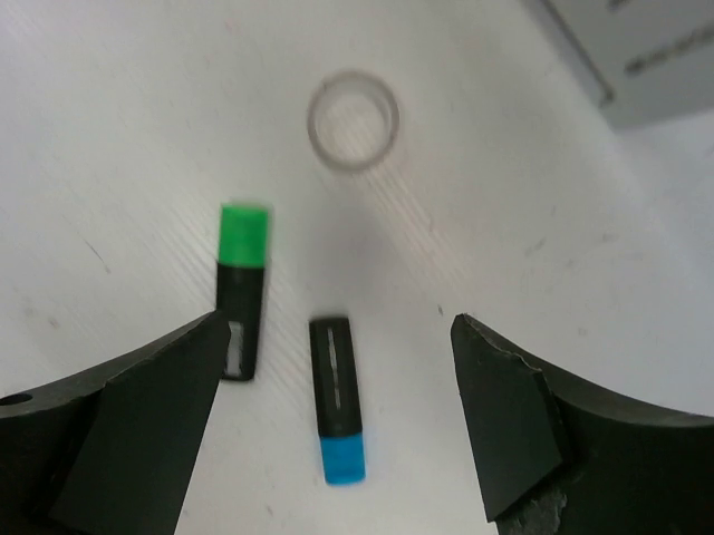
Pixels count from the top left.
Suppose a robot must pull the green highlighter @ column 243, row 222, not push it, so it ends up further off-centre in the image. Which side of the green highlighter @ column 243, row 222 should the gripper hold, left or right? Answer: Left
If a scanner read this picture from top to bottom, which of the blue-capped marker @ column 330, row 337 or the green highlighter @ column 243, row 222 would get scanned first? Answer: The green highlighter
